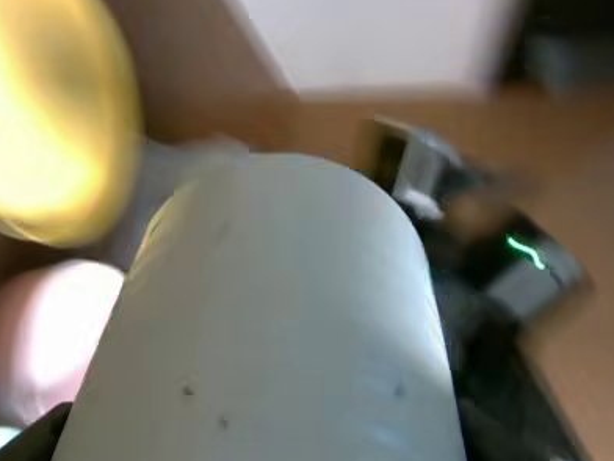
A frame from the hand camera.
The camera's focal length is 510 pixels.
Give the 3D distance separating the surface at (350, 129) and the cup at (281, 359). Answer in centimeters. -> 98.8 centimeters
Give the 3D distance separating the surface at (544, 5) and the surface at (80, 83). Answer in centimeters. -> 67.2 centimeters
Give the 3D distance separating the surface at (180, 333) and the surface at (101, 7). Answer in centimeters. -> 42.2 centimeters
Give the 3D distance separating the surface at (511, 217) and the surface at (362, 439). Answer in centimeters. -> 28.9 centimeters
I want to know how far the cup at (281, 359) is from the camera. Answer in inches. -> 2.7 inches
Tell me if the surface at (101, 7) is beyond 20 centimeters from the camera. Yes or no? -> Yes
